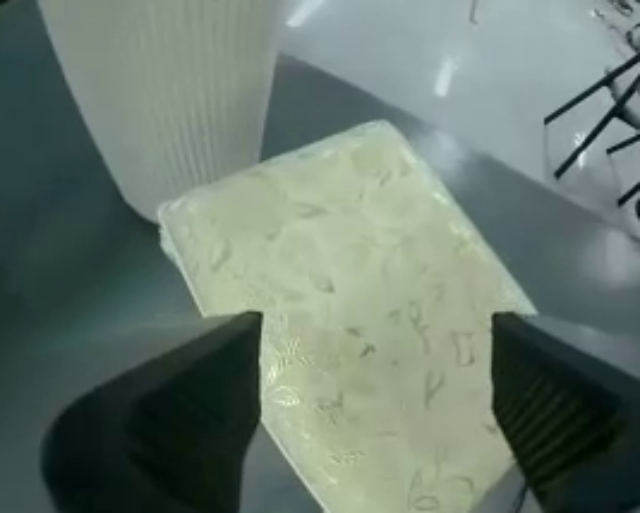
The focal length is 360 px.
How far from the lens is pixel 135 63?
0.296m

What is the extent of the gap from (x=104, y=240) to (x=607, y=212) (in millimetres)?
1928

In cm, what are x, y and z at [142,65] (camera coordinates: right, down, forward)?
(-17.6, -17.0, 30.1)

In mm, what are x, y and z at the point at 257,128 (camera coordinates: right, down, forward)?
(-97, -186, 517)

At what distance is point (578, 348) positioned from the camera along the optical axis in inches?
2.49

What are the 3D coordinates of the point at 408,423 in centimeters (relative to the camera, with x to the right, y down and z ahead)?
(6.4, 13.1, 27.9)

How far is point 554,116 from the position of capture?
1.485m

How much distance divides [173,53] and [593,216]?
1.217 meters

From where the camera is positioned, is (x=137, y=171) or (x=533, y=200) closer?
(x=137, y=171)

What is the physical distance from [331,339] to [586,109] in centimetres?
223.7

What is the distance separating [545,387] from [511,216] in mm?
967

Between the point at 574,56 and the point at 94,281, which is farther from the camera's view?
the point at 574,56

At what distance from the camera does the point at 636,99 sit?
0.991 metres

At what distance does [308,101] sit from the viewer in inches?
33.36

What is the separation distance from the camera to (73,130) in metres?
0.701

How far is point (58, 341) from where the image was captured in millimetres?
606

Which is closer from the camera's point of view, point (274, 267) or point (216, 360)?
point (216, 360)

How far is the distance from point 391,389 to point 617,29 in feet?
13.054

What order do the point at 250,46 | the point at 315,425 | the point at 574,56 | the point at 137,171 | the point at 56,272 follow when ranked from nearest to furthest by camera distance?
1. the point at 315,425
2. the point at 250,46
3. the point at 137,171
4. the point at 56,272
5. the point at 574,56

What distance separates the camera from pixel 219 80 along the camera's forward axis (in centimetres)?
35.8

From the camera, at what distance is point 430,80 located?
4.673ft

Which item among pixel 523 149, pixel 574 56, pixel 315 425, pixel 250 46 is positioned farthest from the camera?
pixel 574 56

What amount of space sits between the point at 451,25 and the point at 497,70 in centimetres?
37.5
